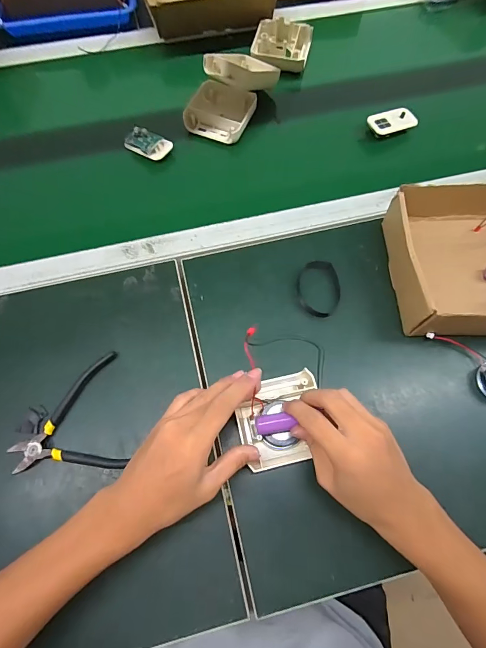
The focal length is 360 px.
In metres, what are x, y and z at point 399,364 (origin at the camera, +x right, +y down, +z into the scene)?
(0.182, 0.047, 0.417)

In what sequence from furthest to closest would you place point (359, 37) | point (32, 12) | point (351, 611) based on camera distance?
point (359, 37) → point (32, 12) → point (351, 611)

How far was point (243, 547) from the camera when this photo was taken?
358 mm

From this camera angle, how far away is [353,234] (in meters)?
0.484

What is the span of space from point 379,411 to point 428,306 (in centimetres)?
12.5

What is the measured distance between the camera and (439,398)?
40.9 centimetres

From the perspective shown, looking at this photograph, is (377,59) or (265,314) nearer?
(265,314)

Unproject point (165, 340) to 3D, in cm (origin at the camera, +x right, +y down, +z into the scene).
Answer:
(-9.4, 2.0, 43.7)

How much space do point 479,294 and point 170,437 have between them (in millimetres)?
419

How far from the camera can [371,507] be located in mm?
303

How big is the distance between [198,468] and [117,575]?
0.150m

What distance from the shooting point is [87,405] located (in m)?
0.404

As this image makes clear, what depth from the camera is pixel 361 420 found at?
308 millimetres

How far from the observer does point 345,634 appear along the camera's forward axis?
0.397m

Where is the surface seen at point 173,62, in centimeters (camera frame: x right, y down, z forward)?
(-12.9, -49.1, 67.2)

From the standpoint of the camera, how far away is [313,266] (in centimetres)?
44.8

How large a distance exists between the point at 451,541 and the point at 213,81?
0.658 metres

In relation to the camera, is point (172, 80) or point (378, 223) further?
point (172, 80)

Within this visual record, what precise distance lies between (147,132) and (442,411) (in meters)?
0.543

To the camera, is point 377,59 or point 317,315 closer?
point 317,315

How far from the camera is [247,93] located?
552 mm

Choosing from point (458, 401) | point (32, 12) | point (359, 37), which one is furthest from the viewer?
point (359, 37)

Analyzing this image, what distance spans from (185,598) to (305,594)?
0.377ft
